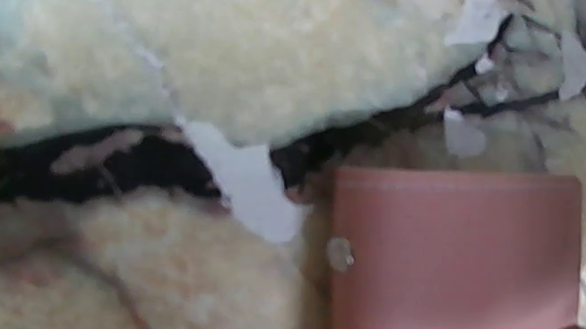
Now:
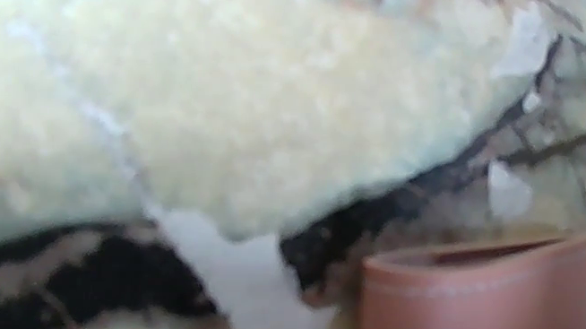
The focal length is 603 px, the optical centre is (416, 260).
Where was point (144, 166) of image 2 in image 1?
[175, 89]
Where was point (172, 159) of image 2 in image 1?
[195, 86]
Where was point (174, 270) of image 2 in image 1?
[192, 162]
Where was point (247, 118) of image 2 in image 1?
[248, 63]
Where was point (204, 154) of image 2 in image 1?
[217, 85]
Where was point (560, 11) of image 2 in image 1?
out of view
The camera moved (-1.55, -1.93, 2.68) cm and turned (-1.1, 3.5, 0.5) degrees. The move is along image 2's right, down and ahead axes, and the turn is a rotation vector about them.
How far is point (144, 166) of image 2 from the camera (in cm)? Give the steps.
Match in image 1: (175, 89)
Lens distortion: too large to triangulate
Depth ≈ 6.2 cm
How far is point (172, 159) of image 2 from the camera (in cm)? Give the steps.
Match in image 1: (195, 86)
Lens distortion: too large to triangulate
Depth ≈ 6.5 cm
